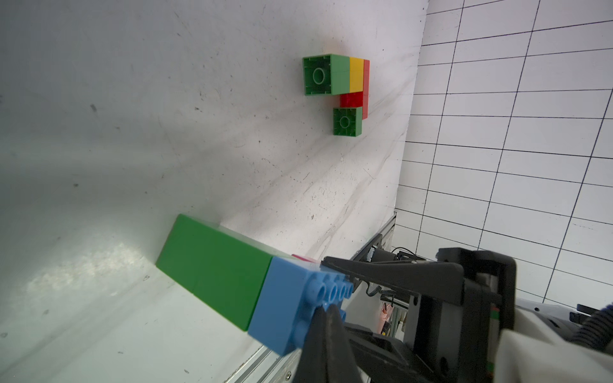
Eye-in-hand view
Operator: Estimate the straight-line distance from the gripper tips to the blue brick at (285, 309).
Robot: Looks like 1.7 cm.
